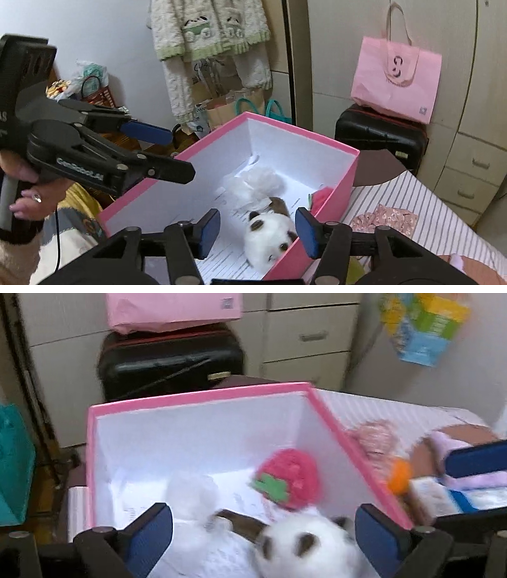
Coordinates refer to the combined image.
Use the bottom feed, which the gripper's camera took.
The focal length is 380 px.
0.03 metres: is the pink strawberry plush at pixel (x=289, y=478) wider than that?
yes
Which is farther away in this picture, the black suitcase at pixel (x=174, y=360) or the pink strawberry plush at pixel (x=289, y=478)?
the black suitcase
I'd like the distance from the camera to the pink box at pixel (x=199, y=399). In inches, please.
around 13.2 inches
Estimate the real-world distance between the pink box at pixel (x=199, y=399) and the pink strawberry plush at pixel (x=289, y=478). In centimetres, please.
around 11.1 centimetres
